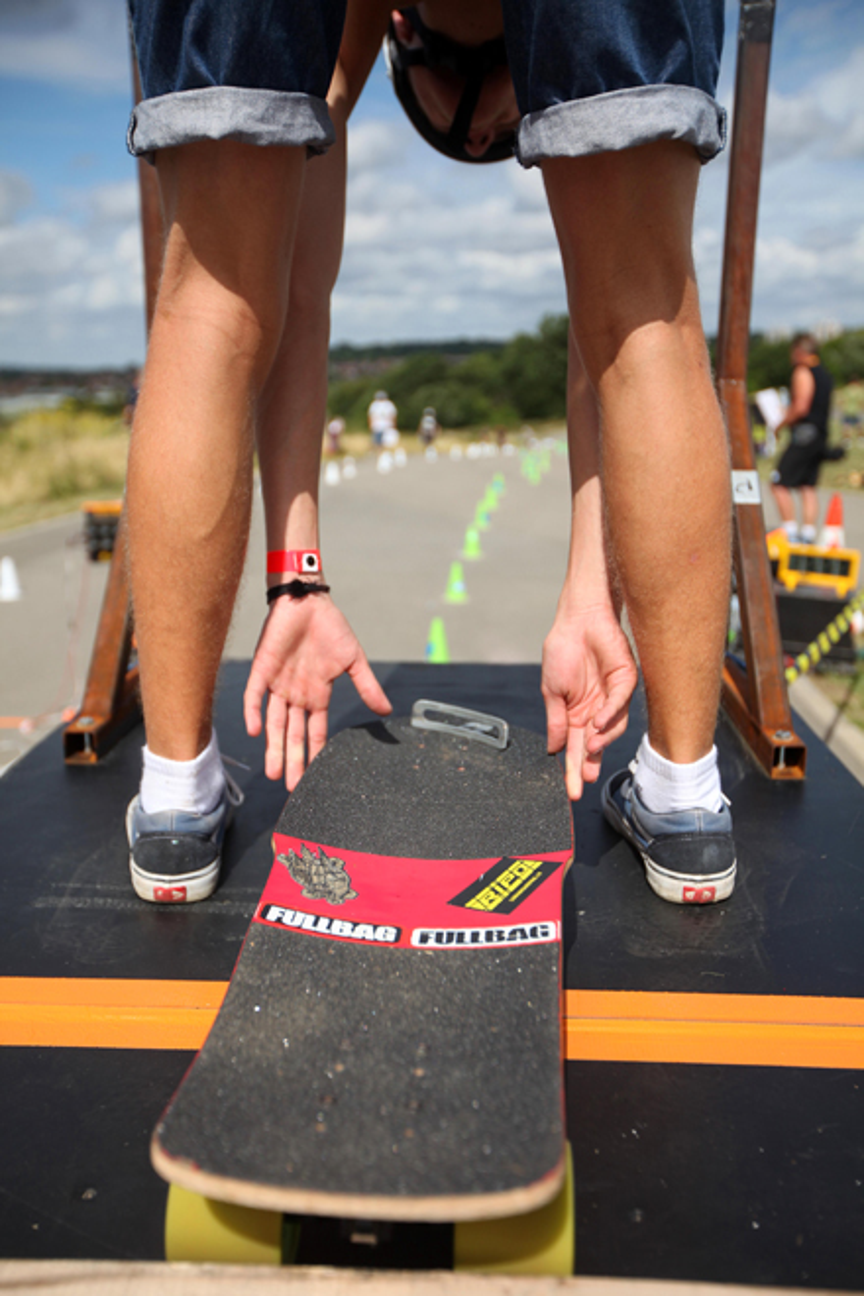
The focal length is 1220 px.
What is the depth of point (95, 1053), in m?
1.049
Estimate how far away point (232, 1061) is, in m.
0.917
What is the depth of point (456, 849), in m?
1.159
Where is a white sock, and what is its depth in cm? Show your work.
Pixel: (676, 782)
Edges: (637, 772), (721, 792)
Size in the image = √((721 - 637)² + (792 - 772)²) = 86 px
Actual size ≈ 9.1 cm
Distance = focal length · actual size / size in the image = 1220 · 9.1 / 86 = 129.1 cm
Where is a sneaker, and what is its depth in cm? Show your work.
Pixel: (674, 845)
Edges: (605, 786), (731, 892)
Size in the image = √((731 - 605)² + (892 - 786)²) = 165 px
Actual size ≈ 16.9 cm
Distance = focal length · actual size / size in the image = 1220 · 16.9 / 165 = 125.0 cm
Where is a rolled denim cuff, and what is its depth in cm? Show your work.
Pixel: (623, 124)
Edges: (519, 134), (725, 112)
Size in the image = √((725 - 519)² + (134 - 112)²) = 207 px
Actual size ≈ 17.9 cm
Distance = focal length · actual size / size in the image = 1220 · 17.9 / 207 = 105.5 cm
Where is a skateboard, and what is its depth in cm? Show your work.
Pixel: (395, 988)
Edges: (324, 1212), (482, 713)
Size in the image = √((482 - 324)² + (1212 - 713)²) = 523 px
Actual size ≈ 41.8 cm
Distance = focal length · actual size / size in the image = 1220 · 41.8 / 523 = 97.5 cm
